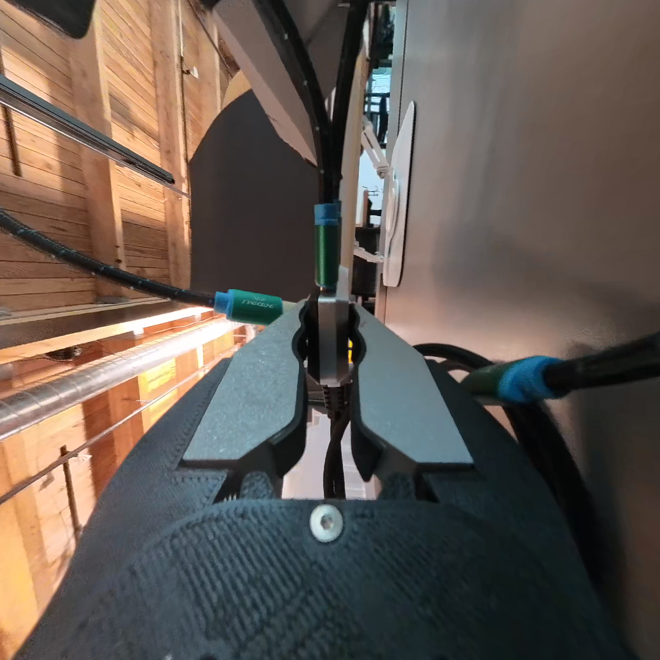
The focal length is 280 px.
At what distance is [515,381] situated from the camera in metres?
0.082

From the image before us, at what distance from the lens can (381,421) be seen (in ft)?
0.240

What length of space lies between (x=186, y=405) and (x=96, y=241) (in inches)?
147.16

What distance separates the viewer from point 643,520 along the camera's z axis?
65mm

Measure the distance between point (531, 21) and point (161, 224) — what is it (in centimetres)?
469.3

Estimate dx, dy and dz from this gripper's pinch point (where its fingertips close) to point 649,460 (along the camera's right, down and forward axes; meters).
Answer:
(0.075, 0.045, -0.088)

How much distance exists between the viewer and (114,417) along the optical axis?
3177mm

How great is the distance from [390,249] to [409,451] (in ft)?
1.362

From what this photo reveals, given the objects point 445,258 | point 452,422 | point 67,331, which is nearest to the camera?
point 452,422

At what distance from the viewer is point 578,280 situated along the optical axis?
87mm

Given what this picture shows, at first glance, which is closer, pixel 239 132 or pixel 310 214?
pixel 310 214

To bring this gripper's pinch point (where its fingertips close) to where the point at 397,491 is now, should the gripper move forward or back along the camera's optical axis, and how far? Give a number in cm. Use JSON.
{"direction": "back", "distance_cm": 9.5}

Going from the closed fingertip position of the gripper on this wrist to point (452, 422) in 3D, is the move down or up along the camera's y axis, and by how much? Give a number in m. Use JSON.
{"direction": "down", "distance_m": 0.039}

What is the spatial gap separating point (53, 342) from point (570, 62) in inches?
81.93

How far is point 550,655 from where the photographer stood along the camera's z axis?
37 millimetres

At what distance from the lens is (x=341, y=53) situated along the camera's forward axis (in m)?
0.105

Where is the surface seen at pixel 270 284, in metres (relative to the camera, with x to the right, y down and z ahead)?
(-0.082, -0.063, 0.381)

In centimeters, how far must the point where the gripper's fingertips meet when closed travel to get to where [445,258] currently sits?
10.7

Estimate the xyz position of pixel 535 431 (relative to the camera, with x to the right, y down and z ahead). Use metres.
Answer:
(0.070, 0.034, 0.094)

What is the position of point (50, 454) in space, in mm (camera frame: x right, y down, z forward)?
(-2556, 1136, 2531)

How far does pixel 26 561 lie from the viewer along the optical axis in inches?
80.37

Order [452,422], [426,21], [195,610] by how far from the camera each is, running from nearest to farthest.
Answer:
1. [195,610]
2. [452,422]
3. [426,21]

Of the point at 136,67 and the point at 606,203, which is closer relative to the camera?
the point at 606,203

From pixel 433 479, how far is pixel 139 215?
4441 millimetres

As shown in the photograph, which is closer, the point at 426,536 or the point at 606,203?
the point at 426,536

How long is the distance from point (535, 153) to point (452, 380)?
0.328ft

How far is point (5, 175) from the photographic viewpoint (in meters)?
2.107
